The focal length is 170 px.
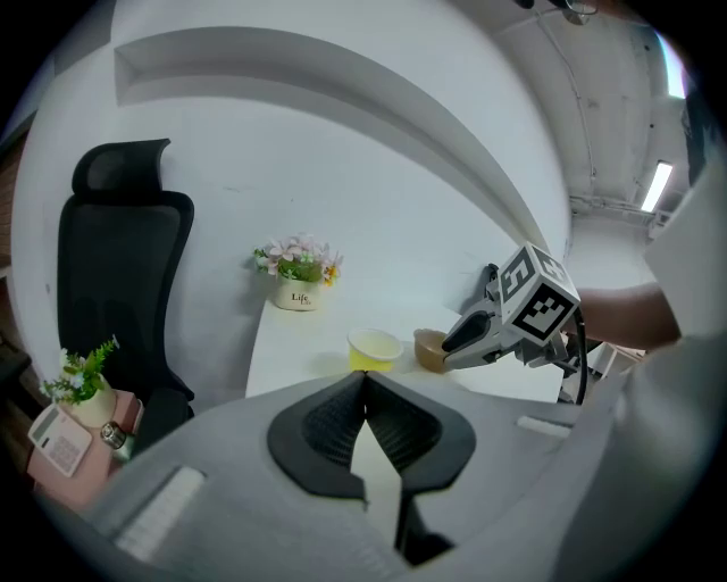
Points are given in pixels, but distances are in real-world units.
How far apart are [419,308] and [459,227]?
17.82 inches

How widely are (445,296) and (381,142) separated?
0.753 metres

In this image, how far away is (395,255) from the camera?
64.2 centimetres

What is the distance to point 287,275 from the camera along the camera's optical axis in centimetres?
39.3

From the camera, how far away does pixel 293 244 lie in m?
0.391

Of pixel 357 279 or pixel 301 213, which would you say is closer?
pixel 301 213

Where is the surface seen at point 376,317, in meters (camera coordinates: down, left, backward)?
(0.085, -0.037, -0.501)

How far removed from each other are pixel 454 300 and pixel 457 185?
60.0cm

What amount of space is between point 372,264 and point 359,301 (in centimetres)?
14.3

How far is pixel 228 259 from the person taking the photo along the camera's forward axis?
40.9 cm

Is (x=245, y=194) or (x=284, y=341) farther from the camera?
(x=245, y=194)

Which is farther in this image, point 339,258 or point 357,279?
point 357,279

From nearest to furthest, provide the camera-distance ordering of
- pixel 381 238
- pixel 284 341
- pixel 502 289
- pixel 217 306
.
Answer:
pixel 502 289
pixel 284 341
pixel 217 306
pixel 381 238

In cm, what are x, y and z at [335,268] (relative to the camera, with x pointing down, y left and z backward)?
(-5.1, 7.0, -42.0)

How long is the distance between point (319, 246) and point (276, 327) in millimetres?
231

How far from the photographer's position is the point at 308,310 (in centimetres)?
43.6

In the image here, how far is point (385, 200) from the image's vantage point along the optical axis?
558mm

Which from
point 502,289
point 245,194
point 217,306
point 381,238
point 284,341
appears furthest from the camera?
point 381,238

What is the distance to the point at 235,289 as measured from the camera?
43.8 cm

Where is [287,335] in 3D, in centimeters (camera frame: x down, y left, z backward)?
(9.0, 14.6, -30.7)

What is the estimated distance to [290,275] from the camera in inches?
15.47

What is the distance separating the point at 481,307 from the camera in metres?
0.236

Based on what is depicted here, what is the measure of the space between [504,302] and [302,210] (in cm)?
51.3
